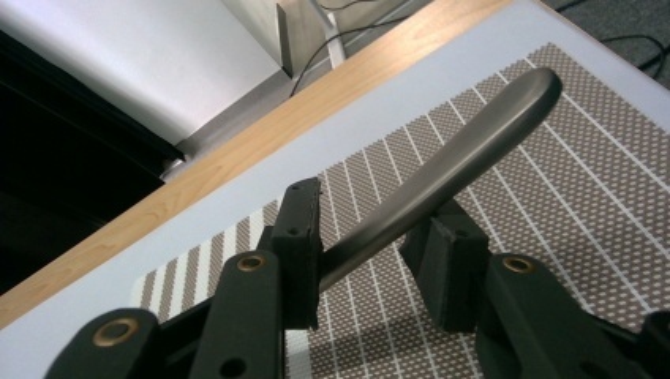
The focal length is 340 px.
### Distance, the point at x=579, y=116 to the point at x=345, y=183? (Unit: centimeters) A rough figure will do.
around 11cm

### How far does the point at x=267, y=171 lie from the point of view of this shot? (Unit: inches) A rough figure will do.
around 9in

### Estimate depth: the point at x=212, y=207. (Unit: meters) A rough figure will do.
around 0.25m

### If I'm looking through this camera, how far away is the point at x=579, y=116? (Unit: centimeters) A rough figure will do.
around 14cm

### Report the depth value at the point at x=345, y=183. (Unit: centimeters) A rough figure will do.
around 19cm

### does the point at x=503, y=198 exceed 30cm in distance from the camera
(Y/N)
N

